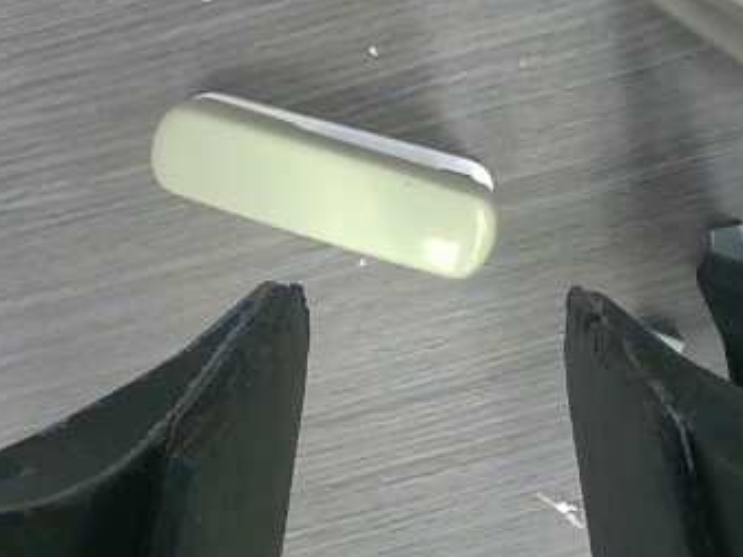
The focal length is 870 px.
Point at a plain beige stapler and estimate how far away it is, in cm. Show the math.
Pixel: (328, 191)
Edge pixels: (153, 136), (497, 229)
Size in pixels = sqrt((497 - 153)^2 + (229 - 136)^2) = 356 px
Physical size: about 10.3 cm
Distance = focal length * physical size / size in pixels = 870 * 10.3 / 356 = 25.2 cm
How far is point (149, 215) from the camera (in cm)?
29.4
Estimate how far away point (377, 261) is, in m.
0.303
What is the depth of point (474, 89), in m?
0.291
